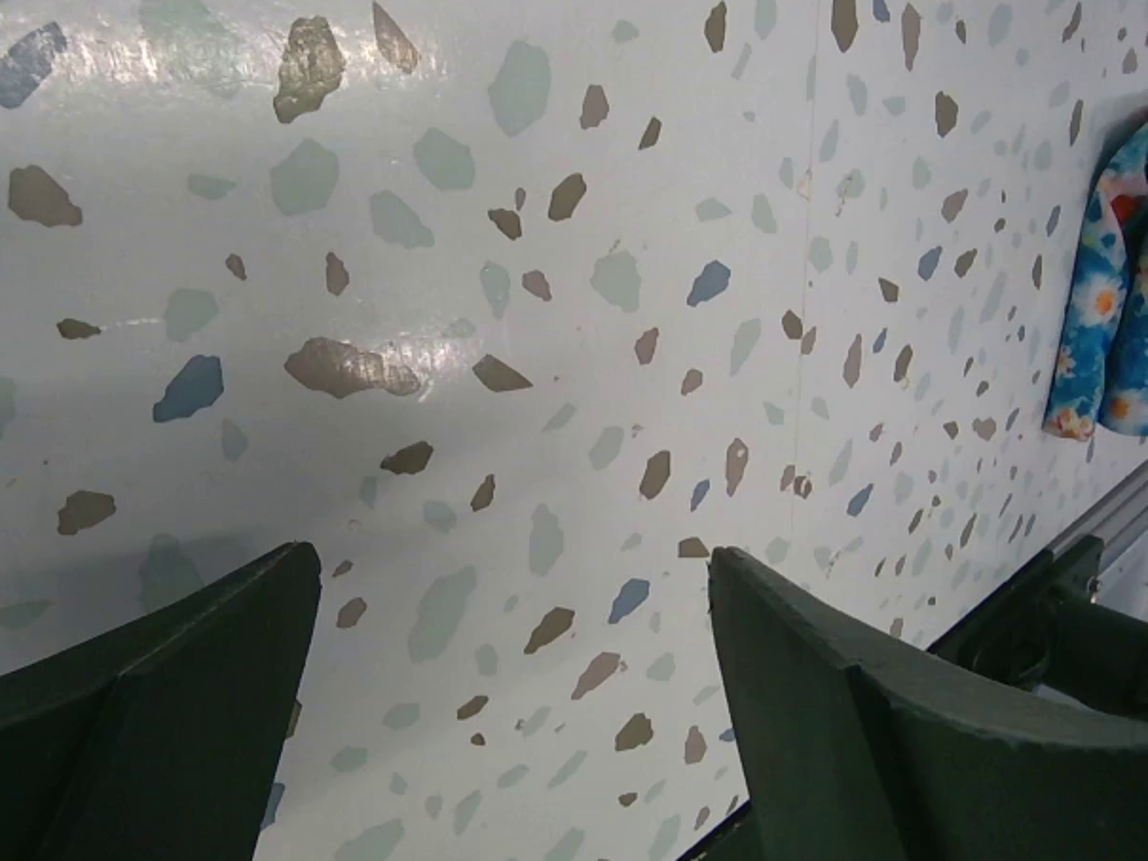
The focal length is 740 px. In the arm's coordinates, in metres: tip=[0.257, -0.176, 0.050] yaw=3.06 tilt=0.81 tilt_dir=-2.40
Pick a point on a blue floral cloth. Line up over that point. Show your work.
Blue floral cloth: pixel (1099, 384)
Spot straight below the gripper: (417, 497)
Offset right in the picture ≈ 0.411 m
Offset up in the picture ≈ -0.018 m (measured in the arm's xy plane; from this camera angle, the point appears above the landing spot)
Picture right, in the arm's axes = (cos(yaw), sin(yaw)) = (cos(3.06), sin(3.06)) = (-0.997, 0.082)
Picture up, in the arm's axes = (-sin(yaw), cos(yaw)) = (-0.082, -0.997)
Move = offset right * picture right + offset up * picture up = 0.411 * (-0.997, 0.082) + (-0.018) * (-0.082, -0.997) = (-0.408, 0.052) m
Goal = tip + move = (0.257, -0.176) + (-0.408, 0.052) = (-0.151, -0.124) m
Distance to move = sqrt((-0.408)^2 + 0.052^2) = 0.411 m
Lined up already (within 0.02 m)? 0.411 >= 0.02, so no
